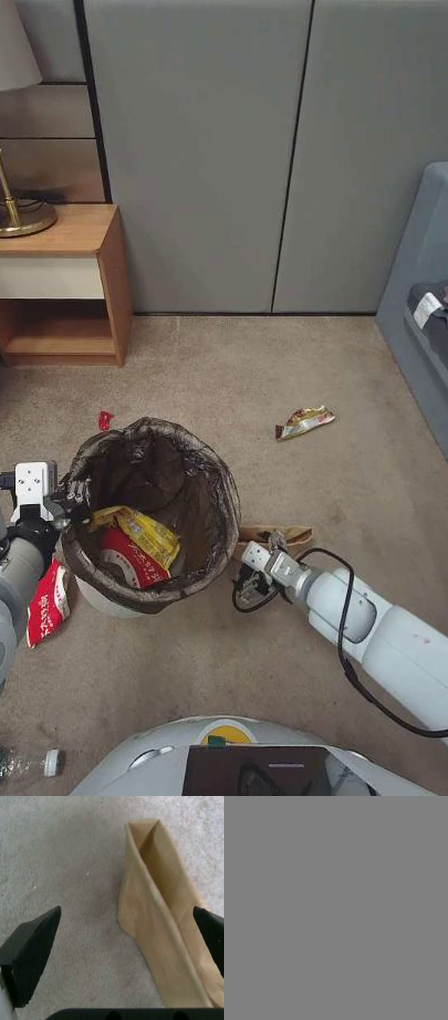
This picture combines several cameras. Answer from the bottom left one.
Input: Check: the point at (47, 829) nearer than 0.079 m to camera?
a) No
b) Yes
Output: a) No
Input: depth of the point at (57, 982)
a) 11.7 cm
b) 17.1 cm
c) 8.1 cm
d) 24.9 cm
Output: b) 17.1 cm
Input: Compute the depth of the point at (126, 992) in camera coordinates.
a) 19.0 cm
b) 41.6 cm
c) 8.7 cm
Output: a) 19.0 cm
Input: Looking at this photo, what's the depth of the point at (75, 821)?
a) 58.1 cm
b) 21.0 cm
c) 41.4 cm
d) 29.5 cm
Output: b) 21.0 cm
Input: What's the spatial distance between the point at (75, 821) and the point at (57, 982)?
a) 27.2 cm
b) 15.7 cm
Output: b) 15.7 cm
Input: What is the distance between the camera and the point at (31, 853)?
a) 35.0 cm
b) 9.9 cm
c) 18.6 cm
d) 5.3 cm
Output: c) 18.6 cm
